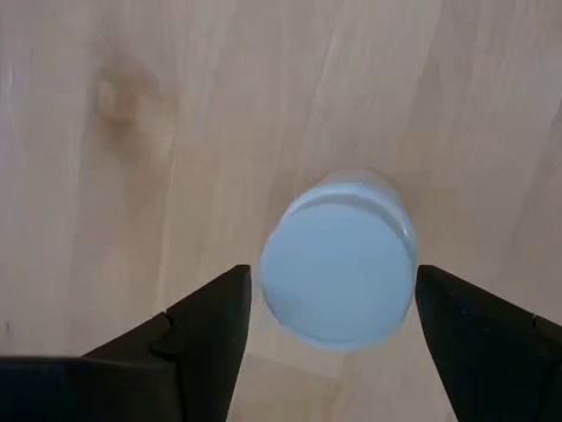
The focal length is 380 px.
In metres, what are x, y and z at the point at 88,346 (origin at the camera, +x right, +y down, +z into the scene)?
(-0.110, 0.078, 0.216)

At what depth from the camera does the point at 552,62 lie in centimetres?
17.0

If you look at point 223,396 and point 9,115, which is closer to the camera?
point 223,396

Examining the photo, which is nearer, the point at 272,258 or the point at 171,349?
the point at 171,349

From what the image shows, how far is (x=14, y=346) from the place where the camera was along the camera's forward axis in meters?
0.219

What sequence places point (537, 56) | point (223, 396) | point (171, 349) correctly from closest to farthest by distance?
1. point (171, 349)
2. point (223, 396)
3. point (537, 56)

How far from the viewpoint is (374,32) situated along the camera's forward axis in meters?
0.186

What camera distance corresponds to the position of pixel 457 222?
19.0cm

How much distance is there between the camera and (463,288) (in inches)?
3.27

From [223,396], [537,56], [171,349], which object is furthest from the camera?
[537,56]

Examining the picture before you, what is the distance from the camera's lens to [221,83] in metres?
0.203

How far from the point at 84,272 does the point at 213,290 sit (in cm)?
16.1

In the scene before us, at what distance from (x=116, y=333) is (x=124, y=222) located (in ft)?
0.209

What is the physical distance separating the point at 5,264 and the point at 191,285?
0.359 ft

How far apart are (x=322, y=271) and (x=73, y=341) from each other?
0.189 meters

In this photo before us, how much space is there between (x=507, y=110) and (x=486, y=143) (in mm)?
17

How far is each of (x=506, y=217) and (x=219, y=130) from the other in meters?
0.152

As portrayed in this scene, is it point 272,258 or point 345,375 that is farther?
point 345,375

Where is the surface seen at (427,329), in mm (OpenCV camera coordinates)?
(36, 29, 93)

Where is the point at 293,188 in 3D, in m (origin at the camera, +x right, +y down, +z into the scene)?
(0.007, -0.012, 0.203)

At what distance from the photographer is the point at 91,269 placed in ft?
0.701

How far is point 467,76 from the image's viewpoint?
17.8 cm

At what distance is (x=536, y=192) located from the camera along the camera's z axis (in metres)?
0.176
